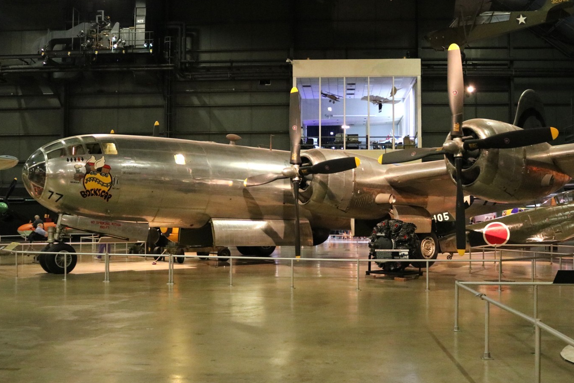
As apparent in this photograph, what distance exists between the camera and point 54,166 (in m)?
12.6

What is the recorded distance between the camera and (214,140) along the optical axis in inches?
1285

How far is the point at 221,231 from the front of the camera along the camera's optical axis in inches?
561

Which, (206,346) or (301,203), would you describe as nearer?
(206,346)

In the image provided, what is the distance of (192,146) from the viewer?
1470cm

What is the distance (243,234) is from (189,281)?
285 centimetres

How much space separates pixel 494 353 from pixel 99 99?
32.2m

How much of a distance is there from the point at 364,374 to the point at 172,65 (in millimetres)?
29196

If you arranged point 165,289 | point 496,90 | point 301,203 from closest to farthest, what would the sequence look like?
point 165,289, point 301,203, point 496,90

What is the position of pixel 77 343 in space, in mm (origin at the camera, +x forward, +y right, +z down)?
(5879, -2454, 1782)

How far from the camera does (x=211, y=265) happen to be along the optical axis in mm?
16358

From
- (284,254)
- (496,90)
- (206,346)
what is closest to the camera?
(206,346)

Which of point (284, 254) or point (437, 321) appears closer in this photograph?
point (437, 321)

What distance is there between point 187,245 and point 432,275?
7606 millimetres

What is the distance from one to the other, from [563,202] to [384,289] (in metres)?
9.82

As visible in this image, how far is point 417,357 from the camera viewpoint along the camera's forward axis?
541 cm

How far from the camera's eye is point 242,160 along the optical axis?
15.2m

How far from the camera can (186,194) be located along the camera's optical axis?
45.9 ft

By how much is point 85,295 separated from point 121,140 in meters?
5.29

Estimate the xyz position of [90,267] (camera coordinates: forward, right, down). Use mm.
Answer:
(15473, -6059, 2339)

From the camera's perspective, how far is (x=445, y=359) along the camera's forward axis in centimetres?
535

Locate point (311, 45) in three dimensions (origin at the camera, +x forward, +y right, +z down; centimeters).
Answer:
(3280, 160, -948)
